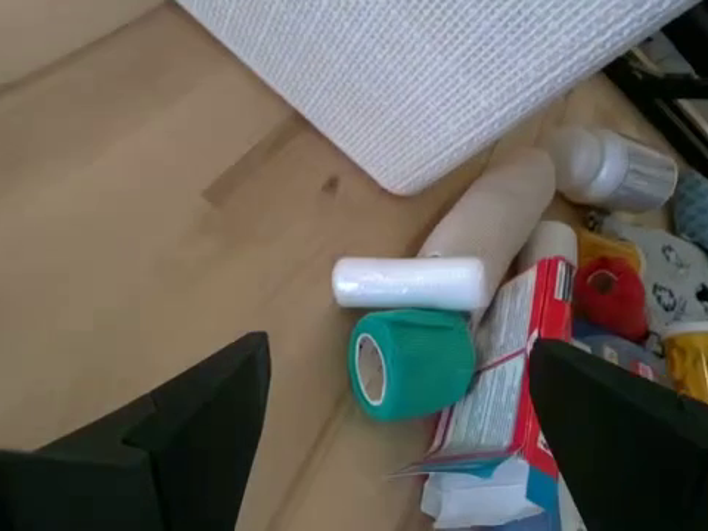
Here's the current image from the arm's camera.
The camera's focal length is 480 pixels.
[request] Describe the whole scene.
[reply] A wooden surface holds a cluster of items on the right, including wrapped rolls, a red and white box and a white bottle. A white textured panel extends in from the top, and the left side of the surface is mostly clear. Dark gripper fingers show at the lower edges.
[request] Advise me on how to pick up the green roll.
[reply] Grip it gently around its sides.
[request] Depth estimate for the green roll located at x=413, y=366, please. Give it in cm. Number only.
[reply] 21.7
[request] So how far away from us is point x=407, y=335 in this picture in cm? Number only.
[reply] 22.1
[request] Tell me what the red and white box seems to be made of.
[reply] Thin printed cardboard.
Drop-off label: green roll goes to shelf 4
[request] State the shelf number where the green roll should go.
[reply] The green roll should go to shelf 4.
